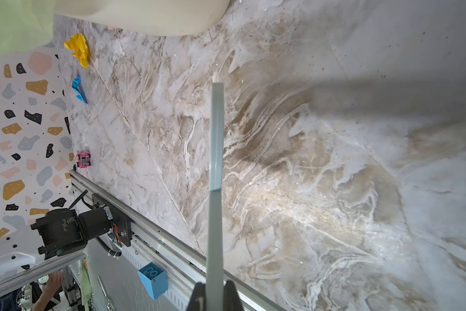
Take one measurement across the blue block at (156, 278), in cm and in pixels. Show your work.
Physical span ≈ 4.4 cm
Edges: (144, 286), (165, 273)
Span in pixels = √((165 − 144)² + (286 − 273)²) = 25 px
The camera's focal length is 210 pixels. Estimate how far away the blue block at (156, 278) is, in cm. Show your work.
Distance from the camera = focal length × physical span ÷ span in pixels = 210 × 4.4 ÷ 25 = 37.0 cm
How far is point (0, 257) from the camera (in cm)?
37.7
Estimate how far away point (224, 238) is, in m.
0.286
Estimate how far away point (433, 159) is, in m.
0.140
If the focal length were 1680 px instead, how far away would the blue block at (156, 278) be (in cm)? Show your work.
Distance from the camera = focal length × physical span ÷ span in pixels = 1680 × 4.4 ÷ 25 = 295.7 cm
